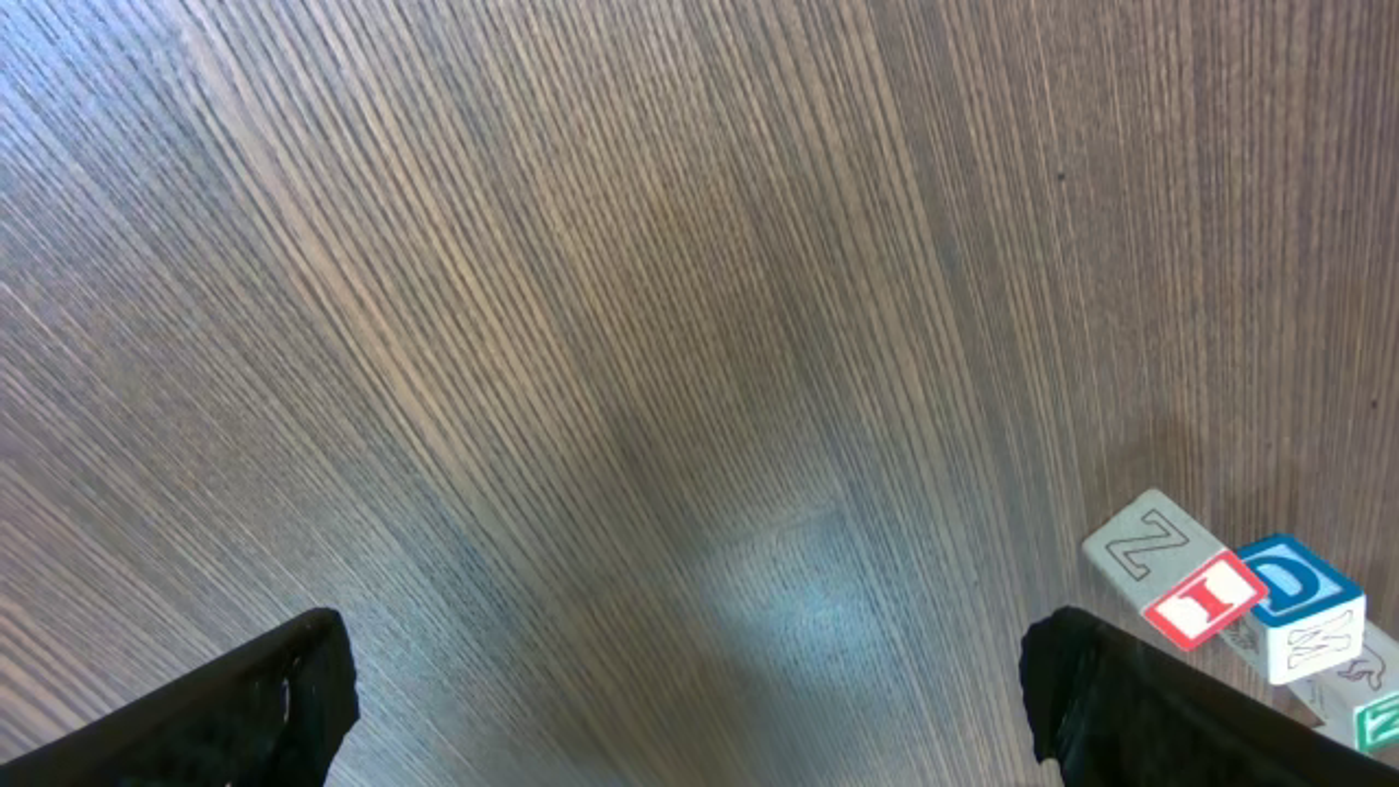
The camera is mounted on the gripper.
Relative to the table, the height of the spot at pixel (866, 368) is 0.0 cm.
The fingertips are 9.4 cm off the table.
